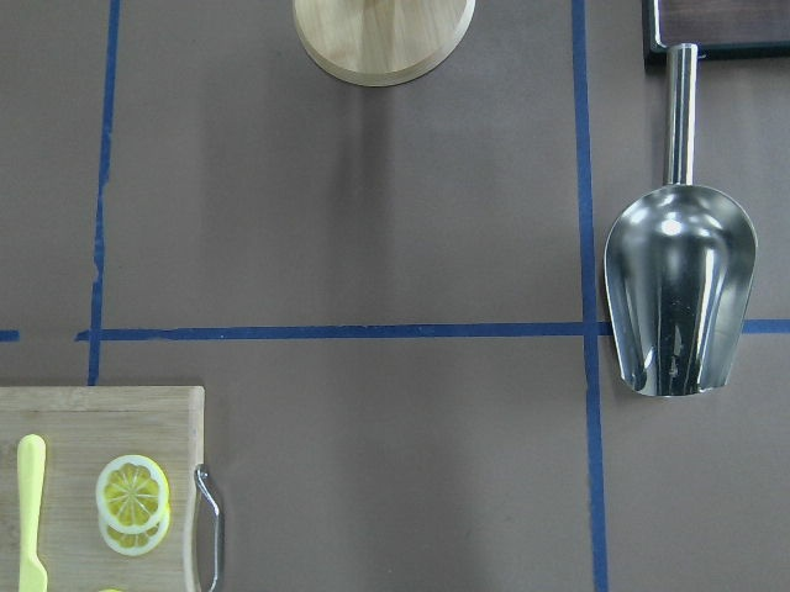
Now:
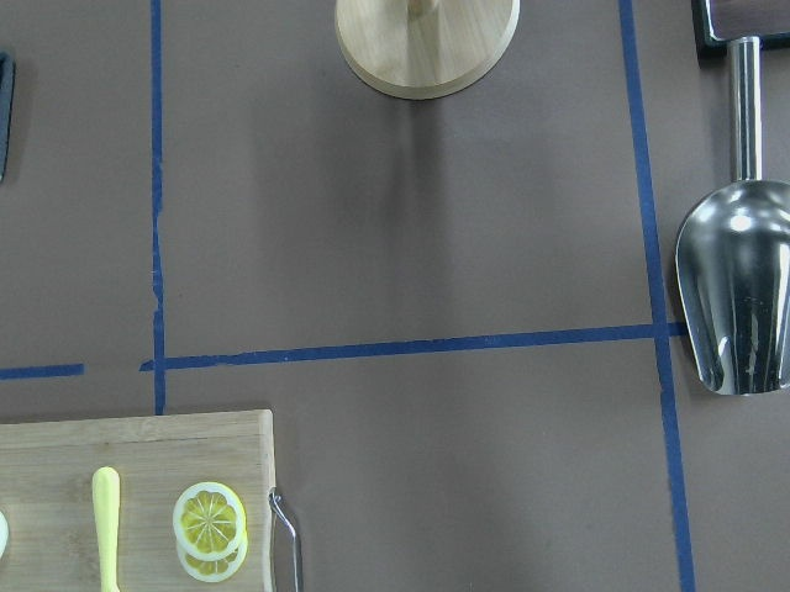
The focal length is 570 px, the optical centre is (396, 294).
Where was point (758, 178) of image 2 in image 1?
[688, 182]
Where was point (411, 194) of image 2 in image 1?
[357, 180]
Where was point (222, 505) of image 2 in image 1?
[146, 478]
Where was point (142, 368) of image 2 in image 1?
[77, 337]
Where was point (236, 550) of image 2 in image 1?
[157, 524]
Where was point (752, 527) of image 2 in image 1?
[665, 526]
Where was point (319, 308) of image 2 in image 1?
[258, 288]
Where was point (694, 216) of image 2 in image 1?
[625, 217]
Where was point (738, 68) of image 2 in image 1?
[676, 73]
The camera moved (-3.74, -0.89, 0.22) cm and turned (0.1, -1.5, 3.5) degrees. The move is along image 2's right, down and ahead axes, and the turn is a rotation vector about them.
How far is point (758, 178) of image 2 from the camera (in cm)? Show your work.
In image 1: (688, 182)
Lens distortion: small
Without the rotation = (688, 182) rotated by (-0.1, 1.5, -3.5) degrees = (699, 163)
Parallax in x = 699 - 758 = -59 px
Pixels from centre = 699 - 396 = 303 px
Depth = (focal length · move right - pixels from centre · move ahead) / parallax = (570 · (-3.74) - 303 · 0.22) / (-59) = (-2131.8 - 66.66) / (-59) = -2198.46 / (-59) = 37.3 cm
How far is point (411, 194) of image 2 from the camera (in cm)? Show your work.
In image 1: (357, 180)
Lens distortion: small
Without the rotation = (357, 180) rotated by (-0.1, 1.5, -3.5) degrees = (365, 183)
Parallax in x = 365 - 411 = -46 px
Pixels from centre = 365 - 396 = -31 px
Depth = (focal length · move right - pixels from centre · move ahead) / parallax = (570 · (-3.74) - (-31) · 0.22) / (-46) = (-2131.8 - (-6.82)) / (-46) = -2124.98 / (-46) = 46.2 cm
